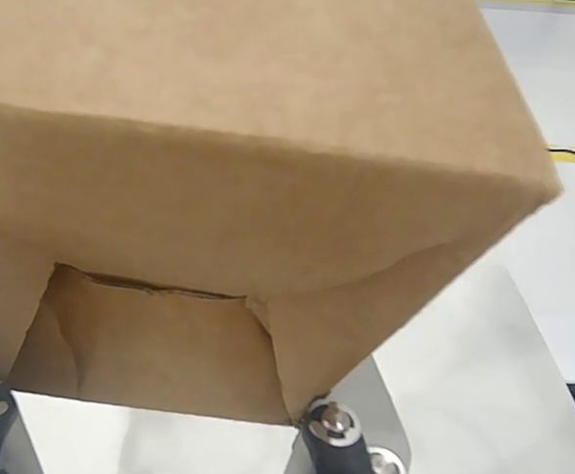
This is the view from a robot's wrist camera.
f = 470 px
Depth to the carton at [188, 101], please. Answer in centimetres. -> That's 5.0 centimetres.
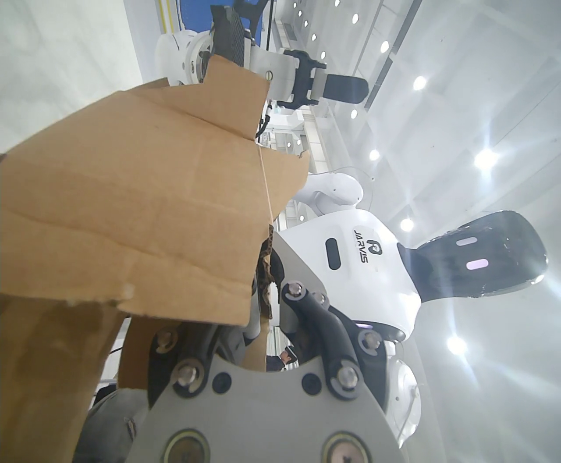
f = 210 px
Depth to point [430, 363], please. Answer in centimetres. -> That's 358.8 centimetres.
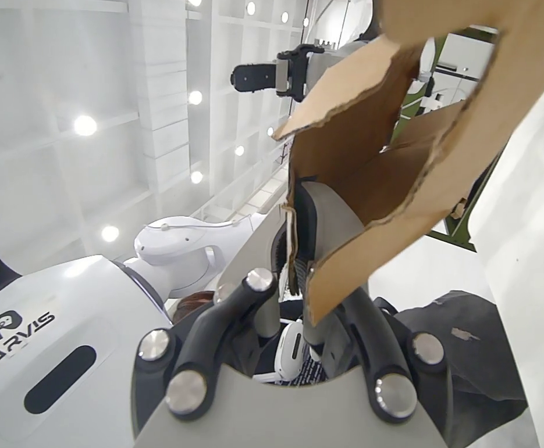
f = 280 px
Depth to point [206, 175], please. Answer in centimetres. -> That's 501.6 centimetres.
